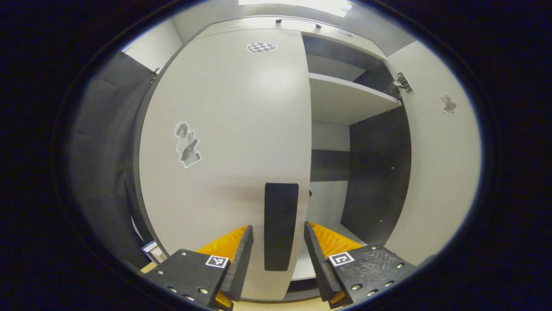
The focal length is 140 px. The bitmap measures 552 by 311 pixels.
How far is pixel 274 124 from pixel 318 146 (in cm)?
35.0

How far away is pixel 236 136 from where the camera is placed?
0.16 meters

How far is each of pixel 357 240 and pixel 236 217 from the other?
453 millimetres

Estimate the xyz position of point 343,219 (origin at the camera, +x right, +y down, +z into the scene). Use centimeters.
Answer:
(28.4, 29.5, 47.5)

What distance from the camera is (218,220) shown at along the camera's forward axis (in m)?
0.15

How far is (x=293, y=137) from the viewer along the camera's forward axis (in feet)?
0.53

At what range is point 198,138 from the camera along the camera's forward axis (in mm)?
153

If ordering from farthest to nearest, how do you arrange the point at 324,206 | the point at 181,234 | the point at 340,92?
the point at 324,206 → the point at 340,92 → the point at 181,234

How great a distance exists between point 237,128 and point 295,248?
0.20 metres

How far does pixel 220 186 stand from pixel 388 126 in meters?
0.39

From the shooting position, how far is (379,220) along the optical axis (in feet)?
0.88

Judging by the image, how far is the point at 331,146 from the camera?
18.83 inches

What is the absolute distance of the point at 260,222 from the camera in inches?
6.10

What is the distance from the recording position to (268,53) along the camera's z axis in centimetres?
16.4

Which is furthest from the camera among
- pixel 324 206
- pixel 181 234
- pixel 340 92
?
pixel 324 206

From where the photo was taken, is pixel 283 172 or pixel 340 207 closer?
pixel 283 172

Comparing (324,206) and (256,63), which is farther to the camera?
(324,206)

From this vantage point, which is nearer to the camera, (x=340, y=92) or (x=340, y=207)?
(x=340, y=92)

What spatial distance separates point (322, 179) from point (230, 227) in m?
0.40

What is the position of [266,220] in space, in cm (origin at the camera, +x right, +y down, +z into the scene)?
(-0.9, 7.0, 12.3)

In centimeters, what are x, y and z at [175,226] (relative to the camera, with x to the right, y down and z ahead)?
(-15.1, 11.9, 14.3)

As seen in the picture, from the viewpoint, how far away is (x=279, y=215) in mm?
123

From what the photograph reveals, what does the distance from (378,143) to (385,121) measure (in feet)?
0.26
